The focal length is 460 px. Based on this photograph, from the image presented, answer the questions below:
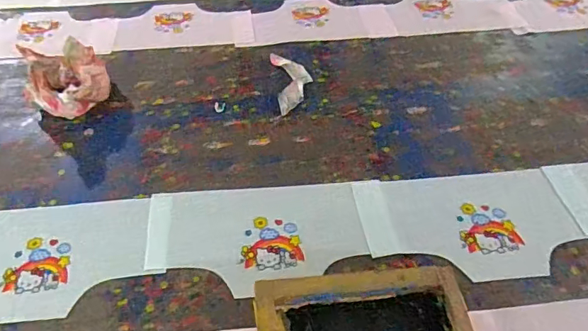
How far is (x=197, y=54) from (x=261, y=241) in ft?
1.432

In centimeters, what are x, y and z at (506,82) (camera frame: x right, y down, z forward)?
(37.0, -14.5, 83.3)

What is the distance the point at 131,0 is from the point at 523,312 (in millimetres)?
942

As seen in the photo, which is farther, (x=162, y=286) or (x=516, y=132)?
(x=516, y=132)

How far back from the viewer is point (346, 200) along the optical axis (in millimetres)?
651

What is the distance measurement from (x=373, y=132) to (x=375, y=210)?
5.99 inches

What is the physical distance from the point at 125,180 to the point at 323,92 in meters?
0.358

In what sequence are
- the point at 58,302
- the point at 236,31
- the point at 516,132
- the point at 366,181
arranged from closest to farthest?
the point at 58,302, the point at 366,181, the point at 516,132, the point at 236,31

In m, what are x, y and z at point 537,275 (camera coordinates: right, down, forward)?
(0.300, 0.136, 0.587)

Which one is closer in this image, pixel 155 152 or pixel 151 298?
pixel 151 298

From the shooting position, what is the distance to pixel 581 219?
0.642 metres

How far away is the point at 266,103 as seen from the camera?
30.47 inches

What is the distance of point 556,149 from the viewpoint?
0.727 meters

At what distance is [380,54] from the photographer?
0.880 m

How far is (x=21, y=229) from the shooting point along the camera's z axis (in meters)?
0.601

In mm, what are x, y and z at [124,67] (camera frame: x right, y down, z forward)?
(-311, -179, 838)

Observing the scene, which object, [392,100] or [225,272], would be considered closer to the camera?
[225,272]

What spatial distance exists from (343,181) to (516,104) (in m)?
0.349

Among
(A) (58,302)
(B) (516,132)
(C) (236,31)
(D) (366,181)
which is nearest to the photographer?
(A) (58,302)

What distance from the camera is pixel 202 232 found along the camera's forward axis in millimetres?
605

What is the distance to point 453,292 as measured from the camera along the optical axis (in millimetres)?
511

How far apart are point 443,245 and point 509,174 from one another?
0.529 feet

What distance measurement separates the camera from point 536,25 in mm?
965
